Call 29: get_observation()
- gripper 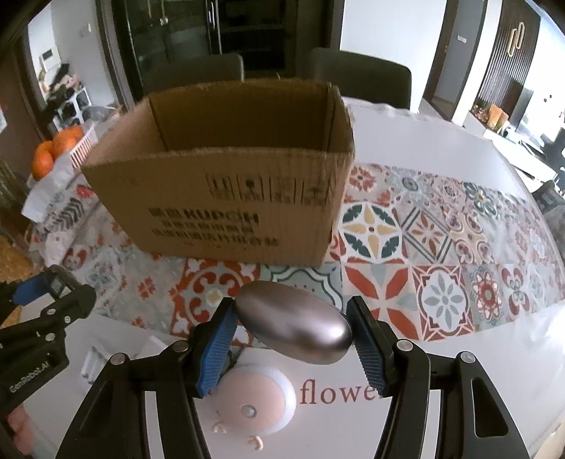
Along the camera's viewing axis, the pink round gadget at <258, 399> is 14.5 centimetres out.
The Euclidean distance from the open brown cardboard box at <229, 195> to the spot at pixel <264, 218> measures 3.4 centimetres.
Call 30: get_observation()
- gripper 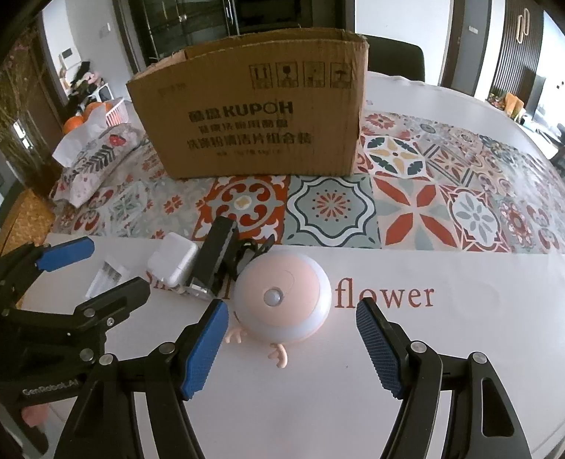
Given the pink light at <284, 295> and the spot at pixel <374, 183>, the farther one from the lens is the spot at pixel <374, 183>.
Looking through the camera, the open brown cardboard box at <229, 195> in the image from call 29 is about 15.2 centimetres away.
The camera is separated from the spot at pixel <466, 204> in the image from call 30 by 21.0 centimetres.
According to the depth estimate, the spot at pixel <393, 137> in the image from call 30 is 29.2 centimetres from the camera.
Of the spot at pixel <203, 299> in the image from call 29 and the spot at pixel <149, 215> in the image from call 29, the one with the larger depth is the spot at pixel <203, 299> in the image from call 29.
